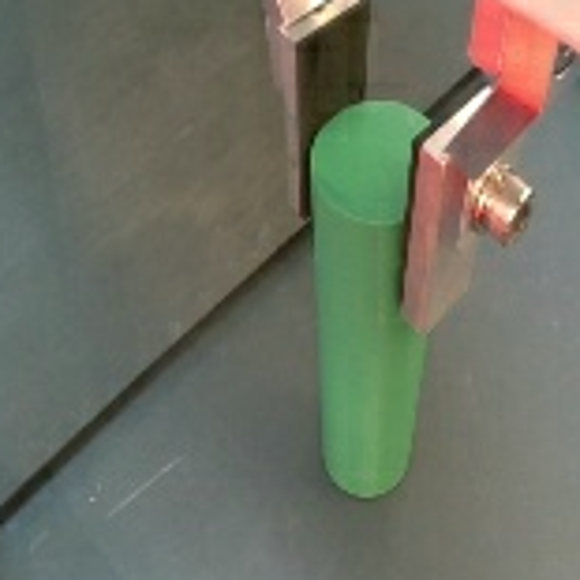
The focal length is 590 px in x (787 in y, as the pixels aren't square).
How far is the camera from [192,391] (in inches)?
9.10

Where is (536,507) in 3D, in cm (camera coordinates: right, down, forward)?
(8.6, 5.7, 19.4)

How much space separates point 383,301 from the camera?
143mm

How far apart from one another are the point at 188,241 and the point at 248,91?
0.055 metres

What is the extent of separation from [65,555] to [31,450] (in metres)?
0.030

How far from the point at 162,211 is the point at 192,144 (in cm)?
2.4

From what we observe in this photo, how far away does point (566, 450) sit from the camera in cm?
20.4

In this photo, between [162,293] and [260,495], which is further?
[162,293]

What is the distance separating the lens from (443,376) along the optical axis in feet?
0.738

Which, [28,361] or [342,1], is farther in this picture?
[28,361]

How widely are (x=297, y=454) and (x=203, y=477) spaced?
34mm

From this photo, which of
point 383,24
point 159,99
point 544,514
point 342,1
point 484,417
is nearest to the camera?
point 342,1

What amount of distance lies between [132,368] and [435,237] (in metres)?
0.143

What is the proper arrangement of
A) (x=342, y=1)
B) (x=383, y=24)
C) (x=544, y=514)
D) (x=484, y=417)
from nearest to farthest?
(x=342, y=1) → (x=544, y=514) → (x=484, y=417) → (x=383, y=24)

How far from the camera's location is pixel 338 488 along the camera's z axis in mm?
204

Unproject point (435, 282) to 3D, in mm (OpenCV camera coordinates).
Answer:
(32, -1, 126)

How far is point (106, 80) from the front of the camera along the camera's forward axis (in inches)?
8.90

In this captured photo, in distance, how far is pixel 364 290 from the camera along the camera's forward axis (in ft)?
0.466

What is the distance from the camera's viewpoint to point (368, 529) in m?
0.195

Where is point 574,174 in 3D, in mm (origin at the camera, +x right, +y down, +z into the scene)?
(138, -42, 278)

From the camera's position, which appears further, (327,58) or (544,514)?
(544,514)

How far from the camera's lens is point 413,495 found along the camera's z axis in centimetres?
20.0

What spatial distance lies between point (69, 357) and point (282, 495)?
0.279 feet
